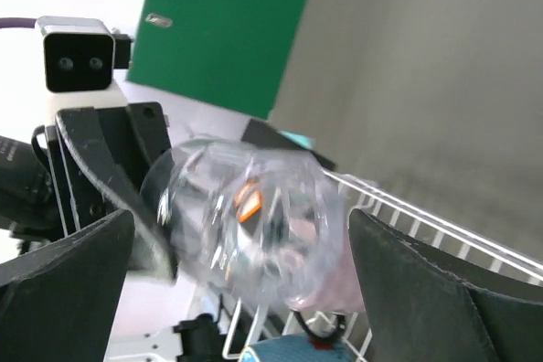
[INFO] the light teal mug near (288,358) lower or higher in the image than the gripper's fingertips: Lower.
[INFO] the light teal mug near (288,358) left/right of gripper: Right.
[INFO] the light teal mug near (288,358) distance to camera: 35.9 cm.
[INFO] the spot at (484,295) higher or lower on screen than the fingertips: Lower.
